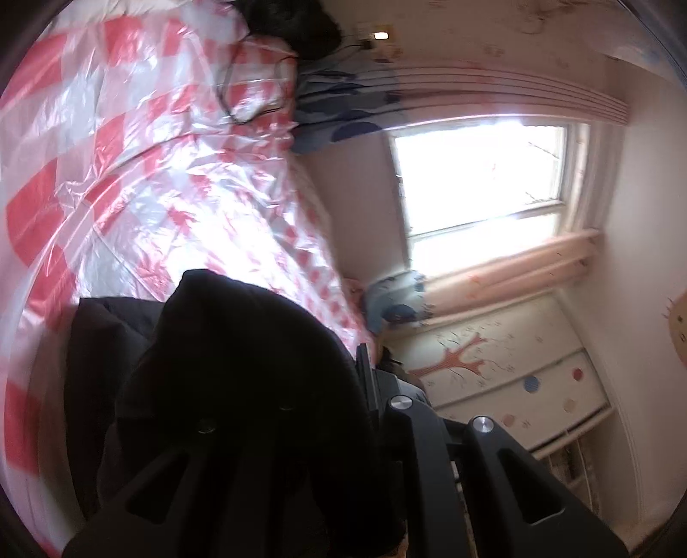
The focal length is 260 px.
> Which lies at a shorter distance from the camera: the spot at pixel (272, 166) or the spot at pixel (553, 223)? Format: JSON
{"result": "spot at pixel (272, 166)"}
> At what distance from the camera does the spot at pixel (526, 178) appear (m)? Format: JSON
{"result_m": 1.36}
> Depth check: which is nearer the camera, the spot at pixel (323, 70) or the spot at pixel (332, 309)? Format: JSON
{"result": "spot at pixel (323, 70)"}
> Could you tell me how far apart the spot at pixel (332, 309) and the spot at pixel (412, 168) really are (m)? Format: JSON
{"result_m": 0.86}
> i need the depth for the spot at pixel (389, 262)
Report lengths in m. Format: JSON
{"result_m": 1.54}
